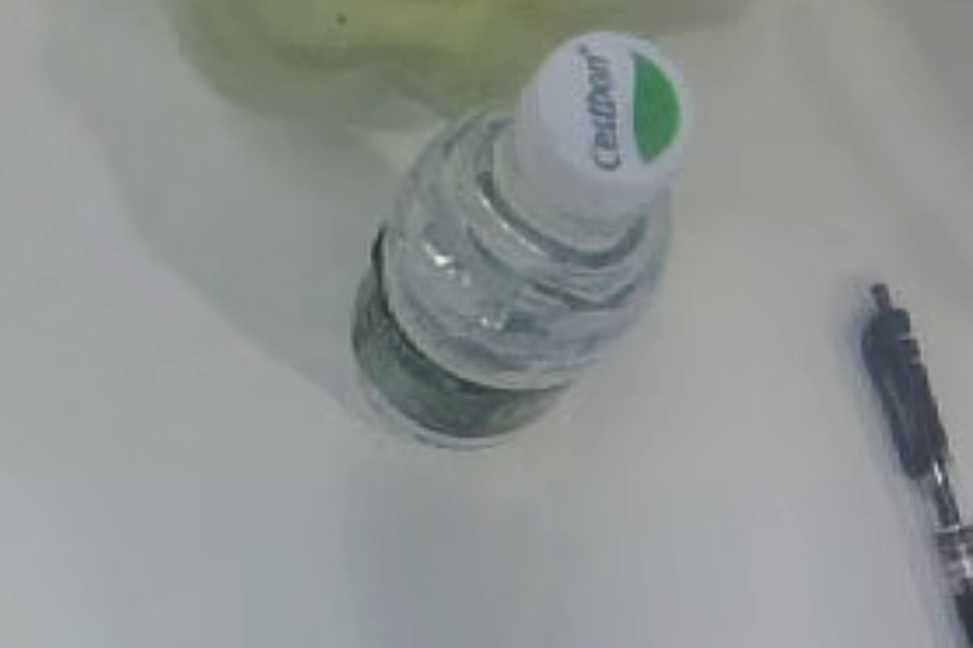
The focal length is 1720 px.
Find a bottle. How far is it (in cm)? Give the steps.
Location: (523, 246)
Opposite edges: (432, 141), (622, 332)
Size in the image = √((622 − 432)² + (332 − 141)²) = 269 px
Physical size ≈ 5.7 cm
Distance = focal length × physical size ÷ size in the image = 1720 × 5.7 ÷ 269 = 36.4 cm
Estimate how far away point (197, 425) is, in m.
0.454
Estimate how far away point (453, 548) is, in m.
0.464
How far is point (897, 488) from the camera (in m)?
0.504
